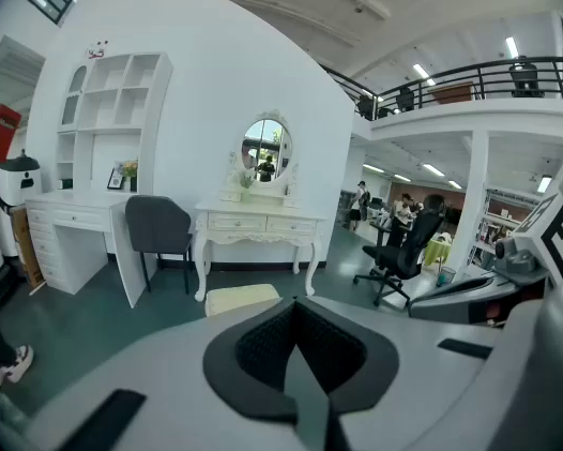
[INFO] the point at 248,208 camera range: 1.2 m.
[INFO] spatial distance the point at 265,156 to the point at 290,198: 0.4 m.
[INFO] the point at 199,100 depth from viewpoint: 1.1 m.
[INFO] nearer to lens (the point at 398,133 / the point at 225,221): The point at 225,221.
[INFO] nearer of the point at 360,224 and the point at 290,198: The point at 290,198.
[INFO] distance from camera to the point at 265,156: 1.4 m.
